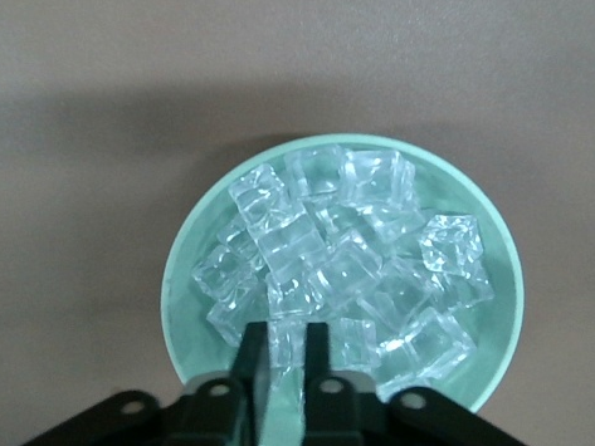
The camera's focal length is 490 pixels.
Q1. Ignoring the half of the frame that the ice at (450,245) is missing from, which half remains to look at, right or left? Answer in JSON.
A1. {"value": "right"}

Q2. Relative to the ice, is the camera's pointing error a leftward one? Answer in JSON.
A2. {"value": "yes"}

